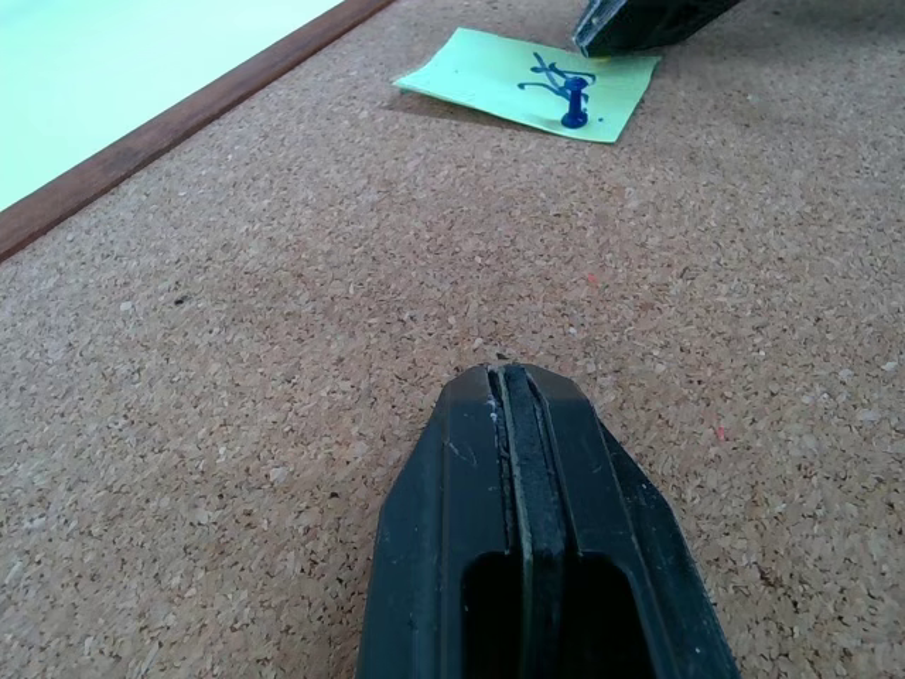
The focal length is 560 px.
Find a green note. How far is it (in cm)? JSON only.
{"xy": [506, 78], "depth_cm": 19.0}
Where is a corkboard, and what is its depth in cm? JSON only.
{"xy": [234, 340], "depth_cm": 12.6}
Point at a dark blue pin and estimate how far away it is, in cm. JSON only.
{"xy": [576, 116], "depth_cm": 16.9}
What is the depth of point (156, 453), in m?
0.109
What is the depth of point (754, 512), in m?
0.092
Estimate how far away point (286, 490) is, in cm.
10.2
